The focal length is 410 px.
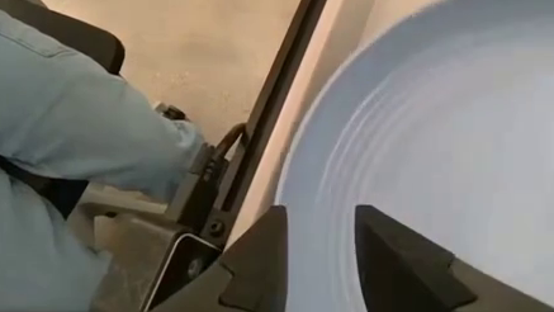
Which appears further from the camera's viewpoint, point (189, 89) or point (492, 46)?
point (189, 89)

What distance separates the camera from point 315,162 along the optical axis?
20.5 centimetres

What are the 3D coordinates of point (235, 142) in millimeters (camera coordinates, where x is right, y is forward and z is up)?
(-21, 211, 7)

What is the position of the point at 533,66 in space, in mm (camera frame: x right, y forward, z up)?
(127, 197, 44)

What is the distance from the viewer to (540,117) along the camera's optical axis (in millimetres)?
187

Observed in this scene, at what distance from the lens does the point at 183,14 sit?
1.159 metres

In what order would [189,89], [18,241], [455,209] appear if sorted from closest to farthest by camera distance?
[455,209] → [18,241] → [189,89]

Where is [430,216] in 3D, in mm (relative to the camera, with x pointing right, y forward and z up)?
(70, 184, -28)

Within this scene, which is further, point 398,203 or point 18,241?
point 18,241

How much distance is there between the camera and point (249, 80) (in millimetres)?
1011

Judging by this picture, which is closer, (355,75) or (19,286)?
(355,75)

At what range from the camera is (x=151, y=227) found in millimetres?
162

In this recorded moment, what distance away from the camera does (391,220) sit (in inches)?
3.68

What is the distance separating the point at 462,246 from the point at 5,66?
482 millimetres

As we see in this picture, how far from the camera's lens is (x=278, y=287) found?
0.072 metres

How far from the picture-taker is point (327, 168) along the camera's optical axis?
0.206 metres

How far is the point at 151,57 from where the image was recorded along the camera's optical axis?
1125mm

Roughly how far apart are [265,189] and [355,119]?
0.061 meters

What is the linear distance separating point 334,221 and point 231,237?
49mm

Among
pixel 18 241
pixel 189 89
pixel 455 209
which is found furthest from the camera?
pixel 189 89

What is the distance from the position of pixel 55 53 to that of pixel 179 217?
15.20 inches

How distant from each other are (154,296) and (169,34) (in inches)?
43.02

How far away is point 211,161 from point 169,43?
3.357ft
